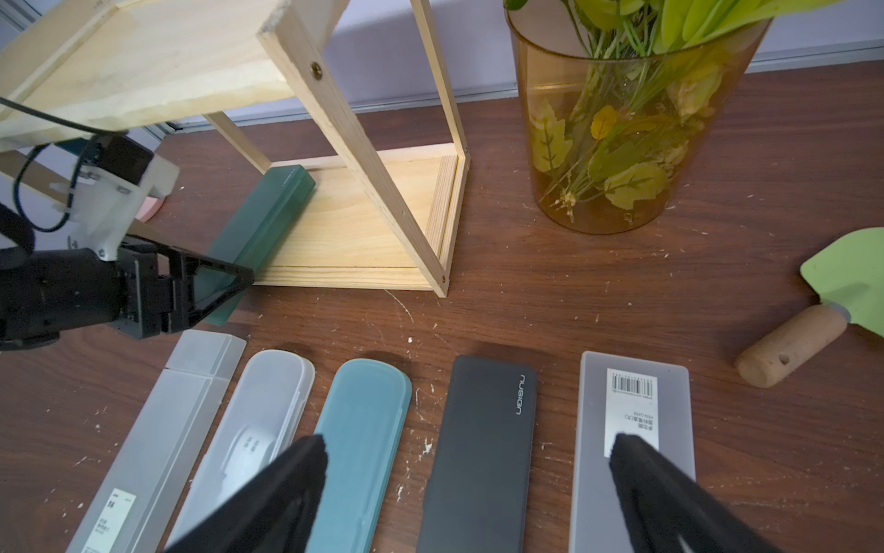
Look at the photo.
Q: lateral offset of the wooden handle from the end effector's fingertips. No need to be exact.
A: right by 22 cm
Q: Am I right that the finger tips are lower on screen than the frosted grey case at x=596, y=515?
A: no
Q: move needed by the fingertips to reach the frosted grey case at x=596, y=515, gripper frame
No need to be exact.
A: right by 9 cm, down by 13 cm, forward by 5 cm
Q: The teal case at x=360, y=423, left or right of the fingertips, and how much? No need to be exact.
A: left by 8 cm
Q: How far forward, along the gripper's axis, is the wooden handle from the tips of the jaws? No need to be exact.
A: 10 cm
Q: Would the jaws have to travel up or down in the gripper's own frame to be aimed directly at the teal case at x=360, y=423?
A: down
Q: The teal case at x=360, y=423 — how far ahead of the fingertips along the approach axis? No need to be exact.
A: 13 cm
